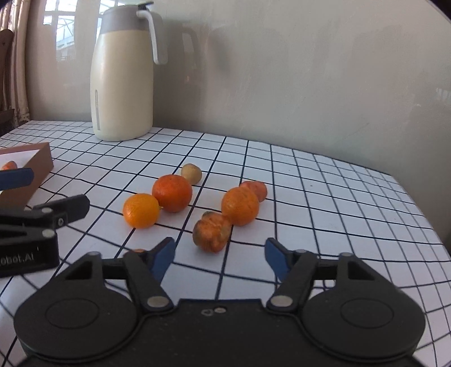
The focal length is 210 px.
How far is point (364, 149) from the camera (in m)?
0.406
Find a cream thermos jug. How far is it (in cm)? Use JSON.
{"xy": [132, 35], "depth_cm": 26.6}
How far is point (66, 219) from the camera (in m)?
0.111
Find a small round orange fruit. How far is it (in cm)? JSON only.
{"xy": [240, 205], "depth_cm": 20.0}
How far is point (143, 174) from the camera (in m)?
0.278
